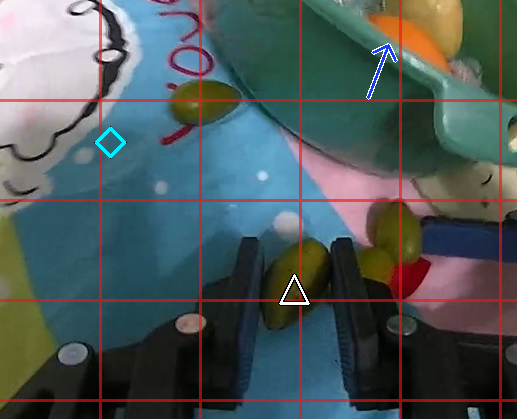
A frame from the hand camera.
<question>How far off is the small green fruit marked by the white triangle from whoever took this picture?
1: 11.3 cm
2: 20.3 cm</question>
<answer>1: 11.3 cm</answer>
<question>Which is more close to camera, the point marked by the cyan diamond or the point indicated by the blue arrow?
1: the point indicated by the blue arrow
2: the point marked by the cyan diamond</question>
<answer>1: the point indicated by the blue arrow</answer>
